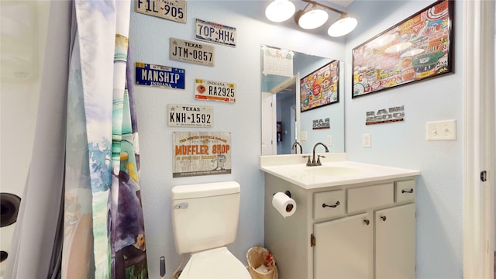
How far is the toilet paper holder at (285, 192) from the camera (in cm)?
105.2
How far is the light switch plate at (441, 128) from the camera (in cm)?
102.5
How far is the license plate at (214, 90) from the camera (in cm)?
123.1
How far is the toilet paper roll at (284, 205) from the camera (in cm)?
91.3
